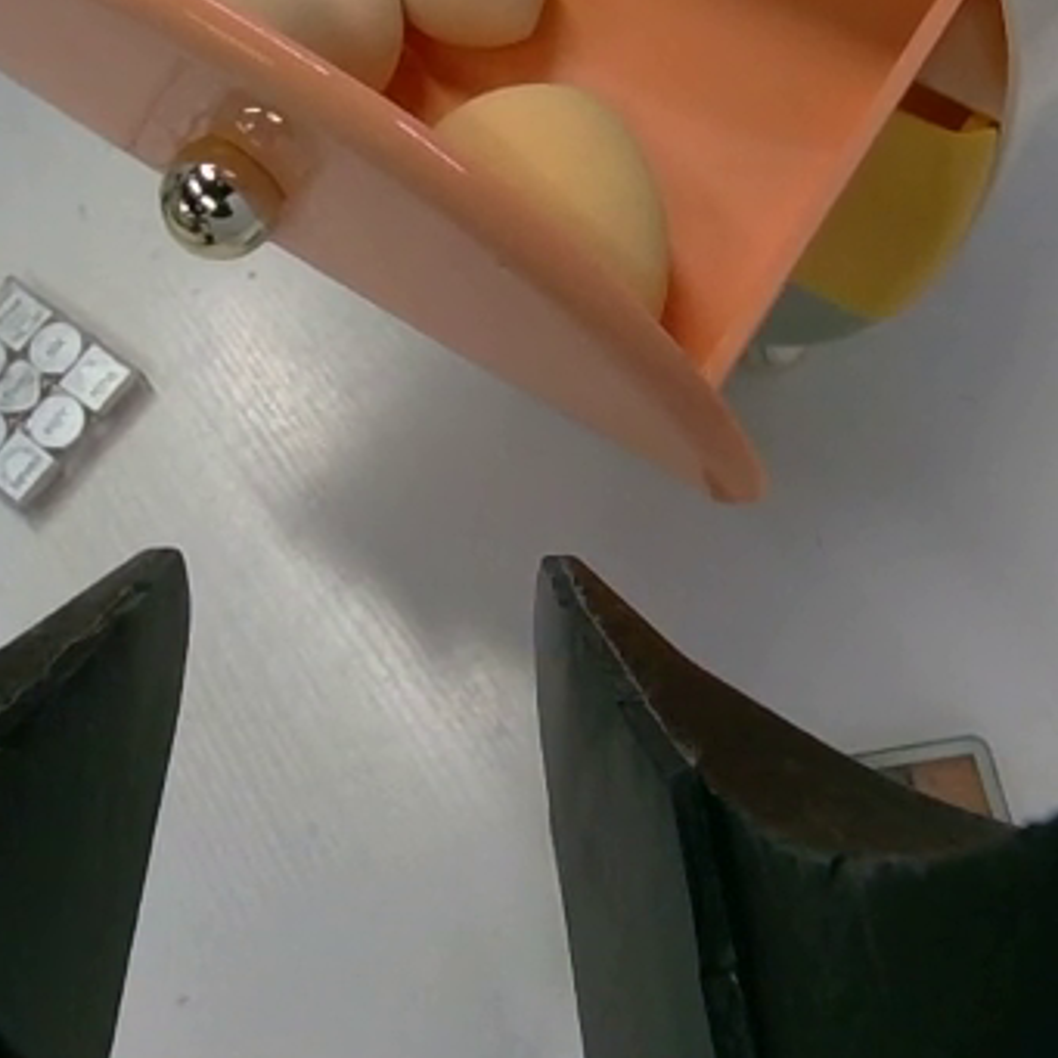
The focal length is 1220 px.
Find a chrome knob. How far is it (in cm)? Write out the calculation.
Position in the image: (221, 200)
Opposite edges: (172, 168), (264, 237)
Size in pixels = √((264 − 172)² + (237 − 168)²) = 115 px
Physical size ≈ 2.1 cm
Distance = focal length × physical size / size in pixels = 1220 × 2.1 / 115 = 22.3 cm
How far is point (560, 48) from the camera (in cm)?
25.9
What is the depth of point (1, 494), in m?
0.43
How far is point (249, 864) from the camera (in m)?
0.38
